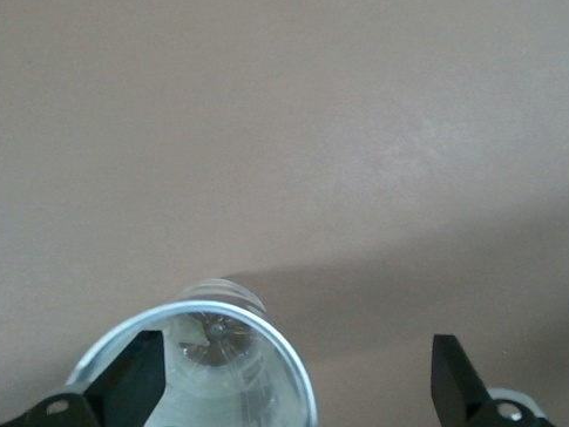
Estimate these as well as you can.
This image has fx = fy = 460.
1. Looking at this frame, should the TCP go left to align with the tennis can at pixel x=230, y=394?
Yes.
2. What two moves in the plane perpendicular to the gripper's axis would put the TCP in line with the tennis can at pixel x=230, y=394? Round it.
Left by 4 centimeters / down by 5 centimeters.
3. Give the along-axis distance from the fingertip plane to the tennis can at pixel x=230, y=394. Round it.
7 centimeters.
